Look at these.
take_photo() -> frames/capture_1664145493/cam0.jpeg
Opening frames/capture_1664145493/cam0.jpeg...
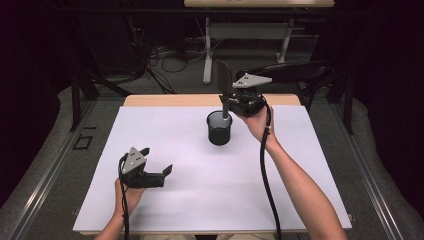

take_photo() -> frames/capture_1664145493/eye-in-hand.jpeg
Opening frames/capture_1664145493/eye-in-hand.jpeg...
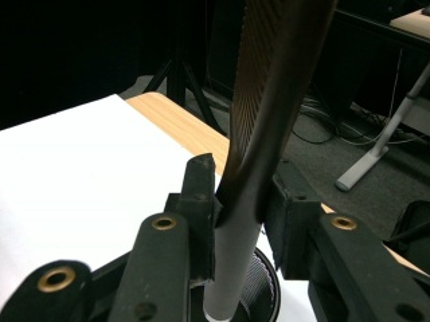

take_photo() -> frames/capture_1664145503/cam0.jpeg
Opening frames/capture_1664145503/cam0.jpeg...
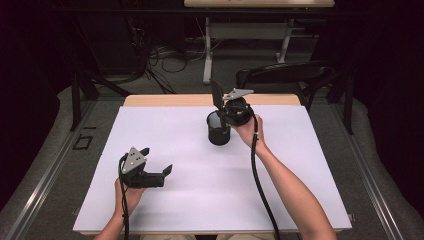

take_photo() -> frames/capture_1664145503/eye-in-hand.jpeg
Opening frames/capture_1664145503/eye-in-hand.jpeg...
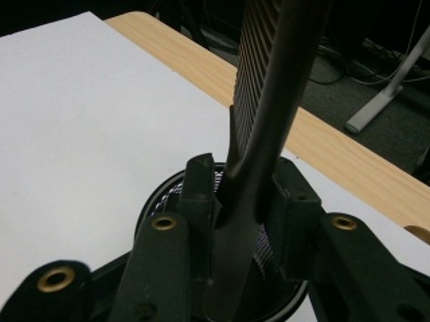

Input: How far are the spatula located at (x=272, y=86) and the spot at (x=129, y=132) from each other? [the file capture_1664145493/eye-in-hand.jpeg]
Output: ~457 millimetres
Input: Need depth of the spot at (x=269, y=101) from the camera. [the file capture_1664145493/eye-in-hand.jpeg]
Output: ~65 millimetres
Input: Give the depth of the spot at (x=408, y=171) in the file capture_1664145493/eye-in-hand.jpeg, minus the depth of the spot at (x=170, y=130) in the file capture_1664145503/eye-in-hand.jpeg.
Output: 1199 millimetres
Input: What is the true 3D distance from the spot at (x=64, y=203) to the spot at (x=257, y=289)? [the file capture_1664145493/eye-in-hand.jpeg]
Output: ~263 millimetres
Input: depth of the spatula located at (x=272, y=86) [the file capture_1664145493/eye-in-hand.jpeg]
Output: ~63 millimetres
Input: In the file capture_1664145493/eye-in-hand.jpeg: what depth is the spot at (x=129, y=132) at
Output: ~492 millimetres
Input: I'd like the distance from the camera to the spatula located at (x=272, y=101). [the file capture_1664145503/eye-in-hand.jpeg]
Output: ~65 millimetres
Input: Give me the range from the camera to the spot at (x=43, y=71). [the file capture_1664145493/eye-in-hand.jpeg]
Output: ~966 millimetres
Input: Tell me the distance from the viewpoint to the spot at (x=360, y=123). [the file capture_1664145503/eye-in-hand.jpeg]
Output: ~1272 millimetres
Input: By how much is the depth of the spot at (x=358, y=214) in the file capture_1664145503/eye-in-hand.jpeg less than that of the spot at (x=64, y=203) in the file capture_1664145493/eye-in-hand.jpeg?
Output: 97 millimetres
